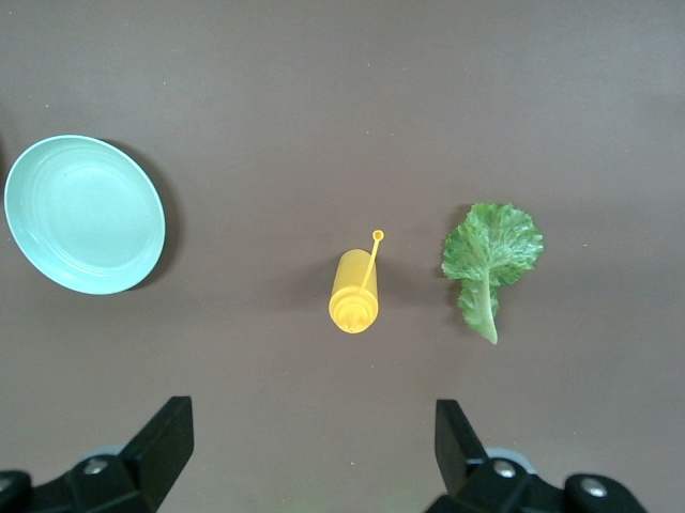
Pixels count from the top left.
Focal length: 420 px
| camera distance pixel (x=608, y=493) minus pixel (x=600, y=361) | -47.0 centimeters. |
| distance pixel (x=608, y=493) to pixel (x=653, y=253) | 54.0 centimeters. |
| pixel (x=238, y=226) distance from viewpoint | 52.7 centimeters. |
